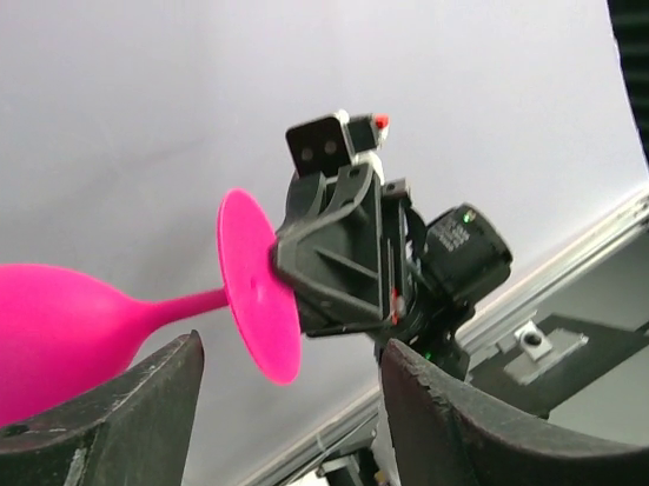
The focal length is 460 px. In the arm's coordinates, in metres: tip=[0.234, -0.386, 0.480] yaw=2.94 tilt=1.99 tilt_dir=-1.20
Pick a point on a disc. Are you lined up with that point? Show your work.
Disc: at (262, 303)
Spot straight below the gripper: (266, 361)
Gap right in the picture ≈ -0.014 m
Gap up in the picture ≈ 0.019 m
Picture right, in the arm's axes = (cos(yaw), sin(yaw)) = (cos(2.94), sin(2.94)) = (-0.980, 0.200)
Picture up, in the arm's axes = (-sin(yaw), cos(yaw)) = (-0.200, -0.980)
Move = gap right · picture right + gap up · picture up = -0.014 · (-0.980, 0.200) + 0.019 · (-0.200, -0.980) = (0.010, -0.021) m
New position = tip + move = (0.234, -0.386) + (0.010, -0.021) = (0.244, -0.407) m
Distance to move = √(0.010² + (-0.021)²) = 0.023 m
Lined up (within 0.02 m)? 0.023 ≥ 0.02, so no
